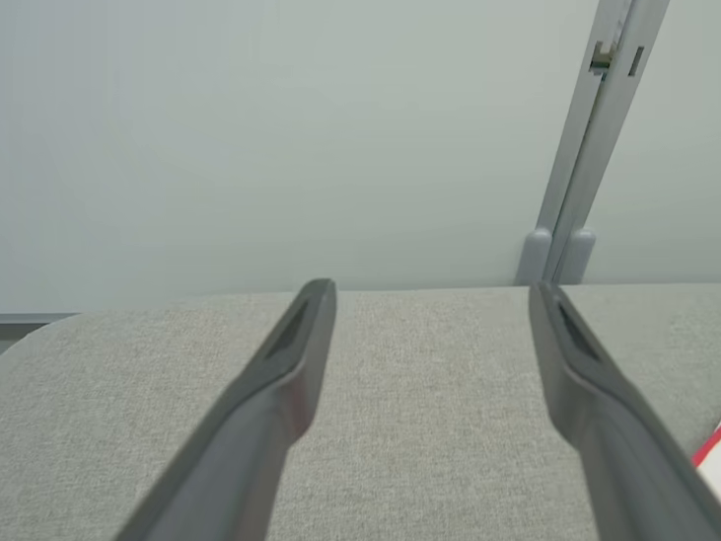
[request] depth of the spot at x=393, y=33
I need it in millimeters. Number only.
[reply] 518
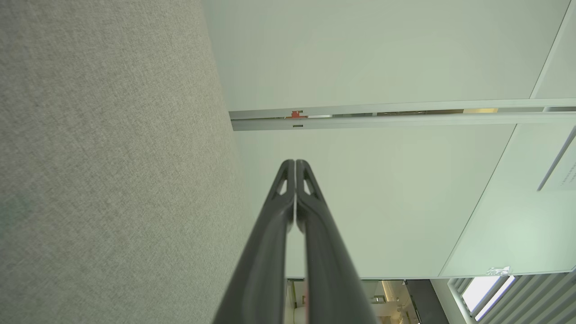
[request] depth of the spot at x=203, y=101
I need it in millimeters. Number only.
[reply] 301
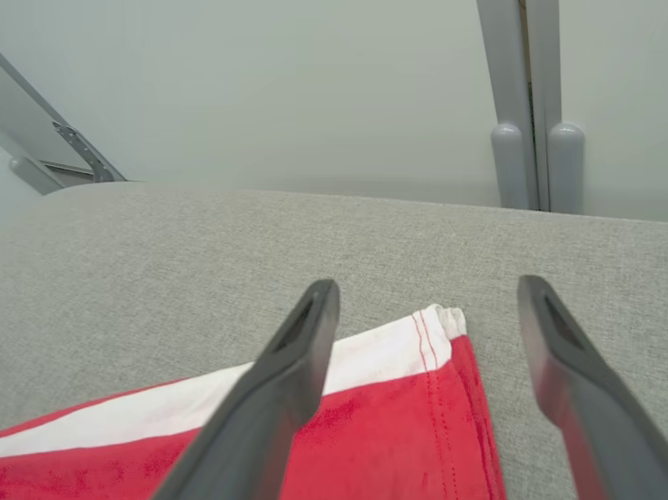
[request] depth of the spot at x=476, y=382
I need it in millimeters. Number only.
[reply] 198
